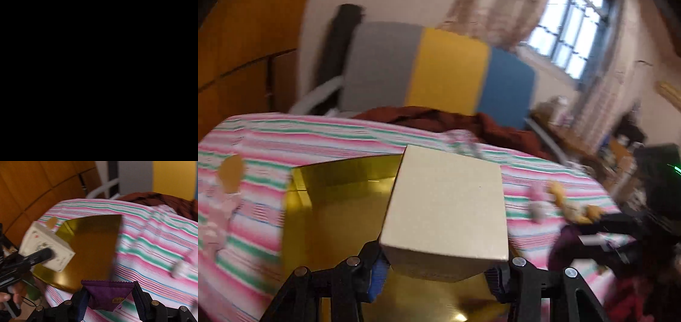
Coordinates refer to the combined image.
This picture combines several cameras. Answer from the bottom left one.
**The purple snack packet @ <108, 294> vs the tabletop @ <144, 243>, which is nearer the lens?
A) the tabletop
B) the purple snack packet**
B

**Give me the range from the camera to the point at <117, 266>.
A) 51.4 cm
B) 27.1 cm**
B

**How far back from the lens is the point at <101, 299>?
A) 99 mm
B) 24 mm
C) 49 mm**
A

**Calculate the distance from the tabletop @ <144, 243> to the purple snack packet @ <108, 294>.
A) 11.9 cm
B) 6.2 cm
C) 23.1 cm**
C

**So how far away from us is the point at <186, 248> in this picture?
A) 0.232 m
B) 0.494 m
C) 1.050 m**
A

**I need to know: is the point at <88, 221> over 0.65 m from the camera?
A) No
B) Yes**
A

